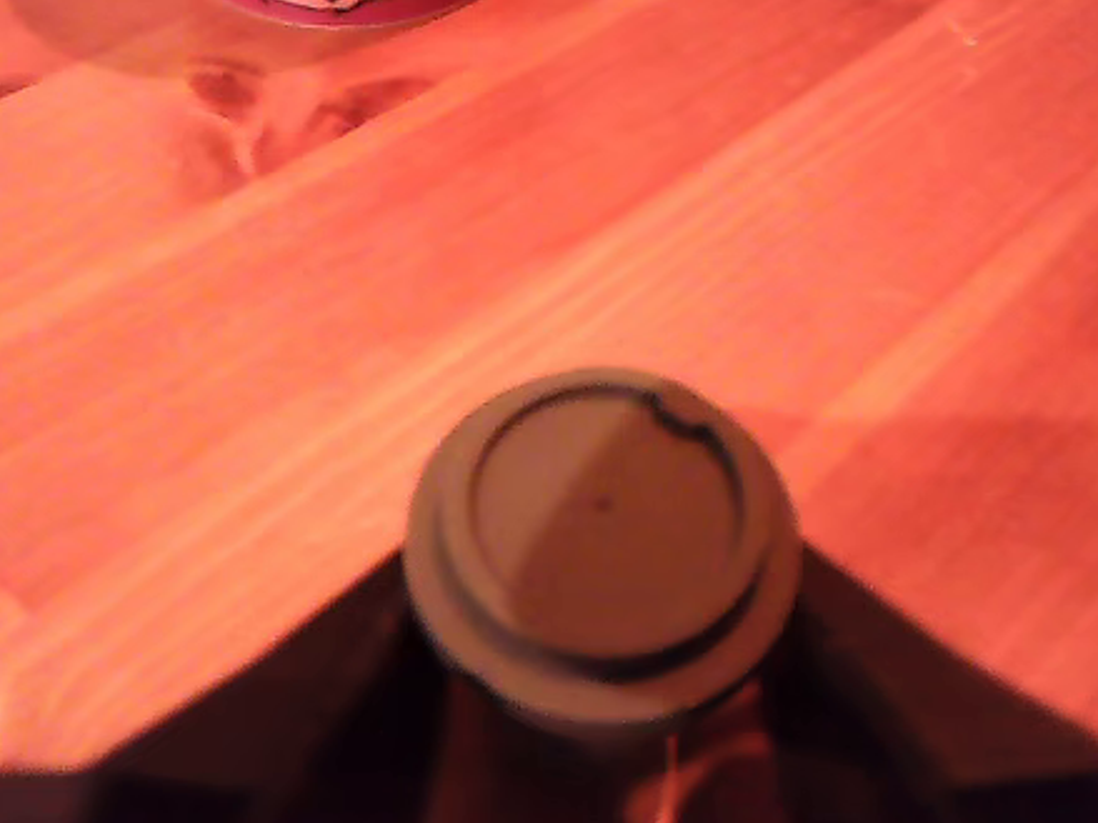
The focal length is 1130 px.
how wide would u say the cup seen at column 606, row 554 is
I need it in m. 0.032 metres.
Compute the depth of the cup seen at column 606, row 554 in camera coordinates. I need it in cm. 9.3 centimetres.
